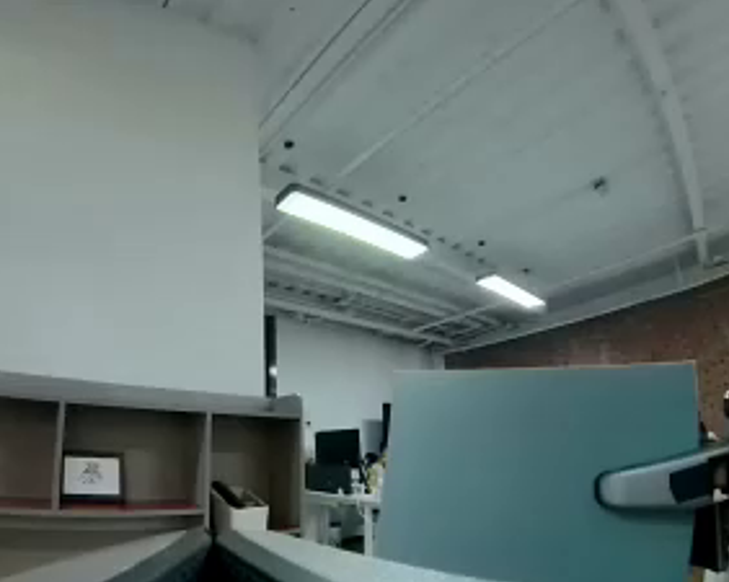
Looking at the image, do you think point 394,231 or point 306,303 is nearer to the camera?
point 394,231

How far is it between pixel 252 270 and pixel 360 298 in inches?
134.81

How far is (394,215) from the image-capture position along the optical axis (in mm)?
3151

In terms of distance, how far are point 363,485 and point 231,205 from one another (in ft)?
9.261

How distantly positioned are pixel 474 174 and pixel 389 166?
2.030 ft

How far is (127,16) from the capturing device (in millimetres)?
1128

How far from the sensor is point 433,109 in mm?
2189

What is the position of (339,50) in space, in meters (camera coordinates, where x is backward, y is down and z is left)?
(-1.733, -1.098, 0.044)

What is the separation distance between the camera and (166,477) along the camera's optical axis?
73.0 centimetres

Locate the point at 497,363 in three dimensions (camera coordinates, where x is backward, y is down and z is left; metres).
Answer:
(-5.720, 0.963, -1.885)

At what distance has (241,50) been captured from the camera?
4.932ft

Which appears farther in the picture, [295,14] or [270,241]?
[270,241]

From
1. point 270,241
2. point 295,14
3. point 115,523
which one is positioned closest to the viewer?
point 115,523

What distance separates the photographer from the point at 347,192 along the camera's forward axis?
2771 millimetres

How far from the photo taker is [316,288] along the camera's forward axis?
4182 millimetres

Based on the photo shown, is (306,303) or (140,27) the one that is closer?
(140,27)

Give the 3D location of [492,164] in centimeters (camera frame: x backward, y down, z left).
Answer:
(-272.1, -82.5, -86.6)

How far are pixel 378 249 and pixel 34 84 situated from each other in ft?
9.679

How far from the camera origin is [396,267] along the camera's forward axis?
395.9 centimetres

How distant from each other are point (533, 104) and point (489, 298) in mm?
3093

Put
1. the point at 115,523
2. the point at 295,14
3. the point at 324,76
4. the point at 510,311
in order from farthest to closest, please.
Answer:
the point at 510,311, the point at 324,76, the point at 295,14, the point at 115,523

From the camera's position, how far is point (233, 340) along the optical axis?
3.292 feet

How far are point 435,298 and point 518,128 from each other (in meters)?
2.516
